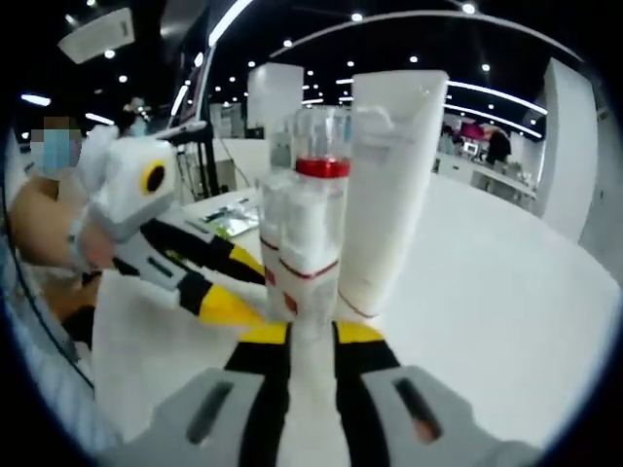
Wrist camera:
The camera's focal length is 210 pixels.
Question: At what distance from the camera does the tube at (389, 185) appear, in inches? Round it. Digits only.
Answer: 4

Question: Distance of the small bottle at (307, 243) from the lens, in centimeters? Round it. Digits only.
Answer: 10

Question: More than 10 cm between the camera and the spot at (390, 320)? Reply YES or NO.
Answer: YES

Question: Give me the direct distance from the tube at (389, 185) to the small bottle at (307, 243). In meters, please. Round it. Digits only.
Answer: 0.05

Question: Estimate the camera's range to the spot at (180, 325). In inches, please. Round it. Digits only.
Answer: 6

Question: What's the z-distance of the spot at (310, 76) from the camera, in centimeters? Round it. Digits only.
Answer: 394

